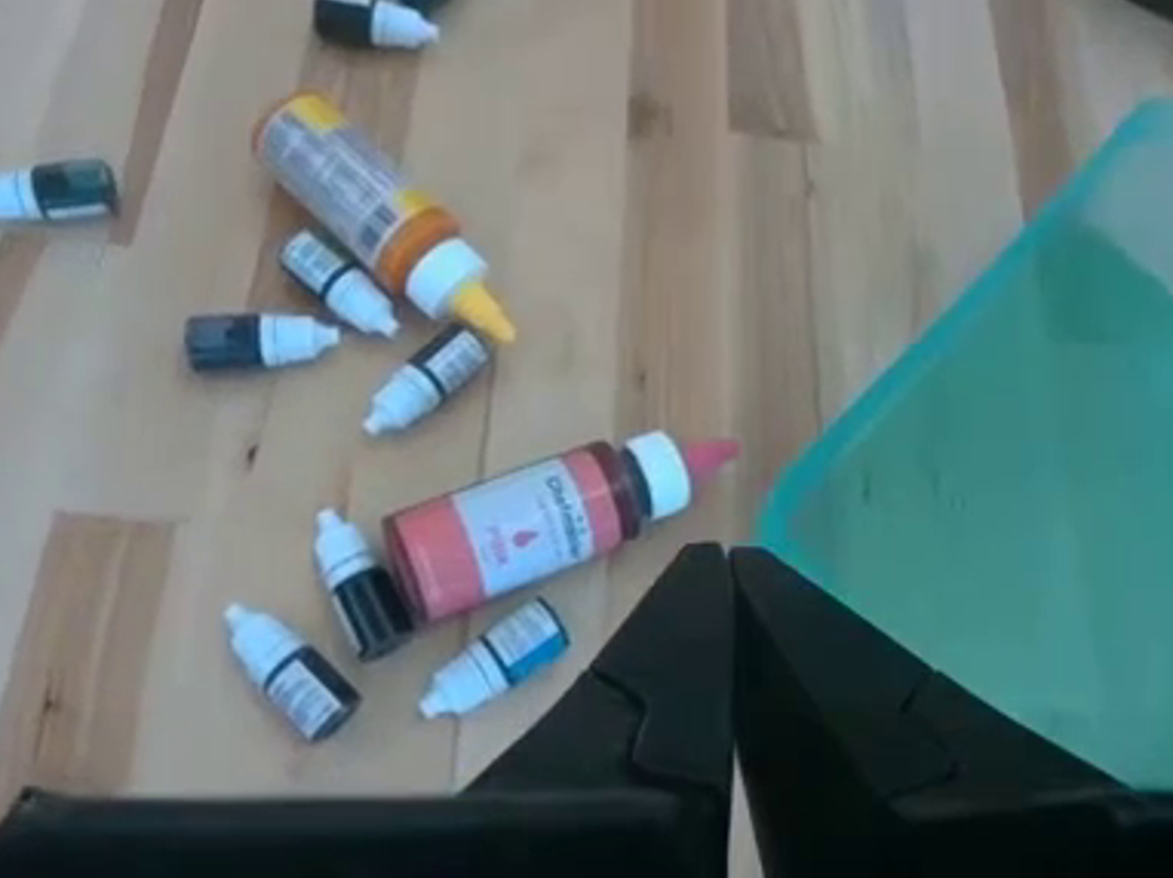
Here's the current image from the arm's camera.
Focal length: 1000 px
Trimming one side off the image so that the orange bottle near x=397, y=231 stays in, which side goes, the right or left? right
To reach the orange bottle near x=397, y=231 from the image centre, should the gripper move away from or towards the image's left edge? towards
Someone sharing the camera's viewpoint is told to glance toward the translucent green square tray near x=1039, y=508. With 12 o'clock straight ahead, should they glance nearer 3 o'clock or 9 o'clock? 3 o'clock
